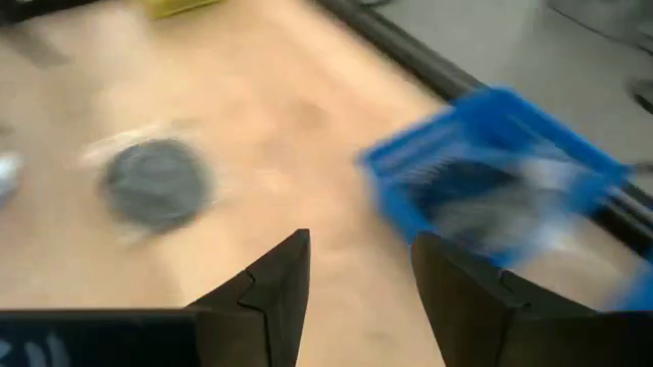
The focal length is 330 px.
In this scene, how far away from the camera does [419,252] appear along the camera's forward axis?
99 mm

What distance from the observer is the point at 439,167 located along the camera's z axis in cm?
24.9

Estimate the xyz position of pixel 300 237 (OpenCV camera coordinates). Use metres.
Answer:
(-0.008, 0.016, 0.099)

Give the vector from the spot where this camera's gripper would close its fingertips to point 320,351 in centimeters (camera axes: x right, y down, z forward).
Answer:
(-1.4, 9.0, 10.7)

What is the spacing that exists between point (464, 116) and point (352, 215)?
12.3 cm

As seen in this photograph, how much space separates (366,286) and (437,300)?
160 mm

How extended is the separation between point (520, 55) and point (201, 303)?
2073 mm

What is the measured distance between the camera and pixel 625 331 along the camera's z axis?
0.038 metres

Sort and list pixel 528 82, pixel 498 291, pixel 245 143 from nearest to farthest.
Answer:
pixel 498 291 → pixel 245 143 → pixel 528 82

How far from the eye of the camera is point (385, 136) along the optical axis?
327 mm

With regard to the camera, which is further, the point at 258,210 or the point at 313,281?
the point at 258,210

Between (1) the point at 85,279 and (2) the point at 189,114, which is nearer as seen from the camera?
(1) the point at 85,279

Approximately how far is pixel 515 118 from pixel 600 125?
5.071 ft

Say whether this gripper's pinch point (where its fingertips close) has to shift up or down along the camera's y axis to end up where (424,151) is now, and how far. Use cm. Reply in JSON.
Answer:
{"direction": "up", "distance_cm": 4.5}

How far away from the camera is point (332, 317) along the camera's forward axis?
0.228 metres

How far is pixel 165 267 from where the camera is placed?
0.808ft

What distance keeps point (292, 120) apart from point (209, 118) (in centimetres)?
8.4

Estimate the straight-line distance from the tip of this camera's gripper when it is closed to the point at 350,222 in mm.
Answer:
162

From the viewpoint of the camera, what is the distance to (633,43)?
1.772 m

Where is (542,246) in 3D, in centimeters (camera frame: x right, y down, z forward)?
(16.8, 4.8, 25.7)

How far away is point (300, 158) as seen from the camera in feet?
1.012

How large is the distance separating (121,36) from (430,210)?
44.1 cm

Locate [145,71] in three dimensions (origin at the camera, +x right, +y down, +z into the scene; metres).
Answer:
(-0.210, -0.131, 0.382)

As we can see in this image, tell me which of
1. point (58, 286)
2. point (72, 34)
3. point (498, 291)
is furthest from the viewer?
point (72, 34)

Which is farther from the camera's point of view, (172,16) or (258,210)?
(172,16)

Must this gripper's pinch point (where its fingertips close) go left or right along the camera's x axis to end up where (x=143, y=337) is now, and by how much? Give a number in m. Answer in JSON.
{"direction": "left", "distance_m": 0.030}

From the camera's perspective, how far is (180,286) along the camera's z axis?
0.780 feet
